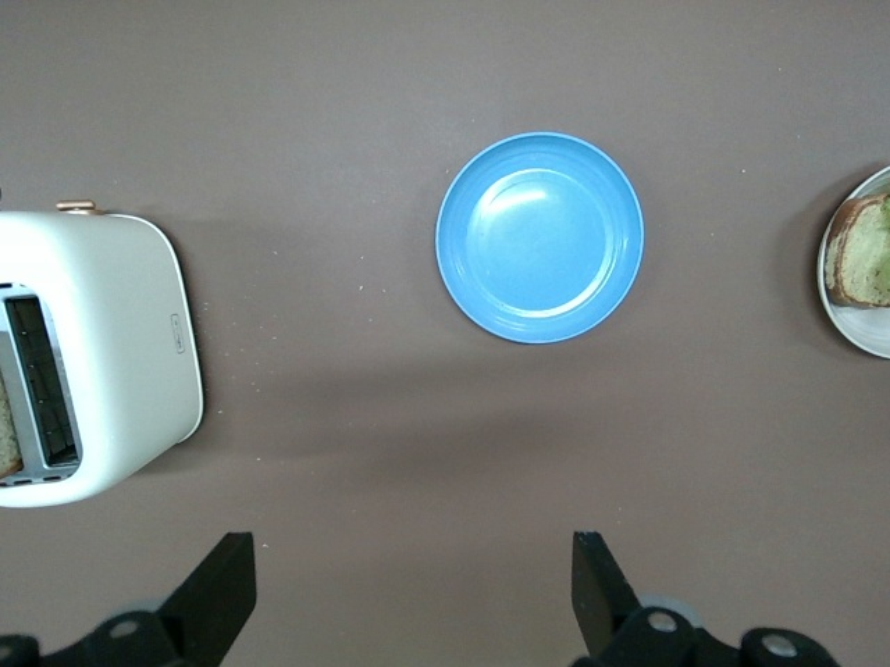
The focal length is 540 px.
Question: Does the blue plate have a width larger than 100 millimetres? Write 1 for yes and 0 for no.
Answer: 1

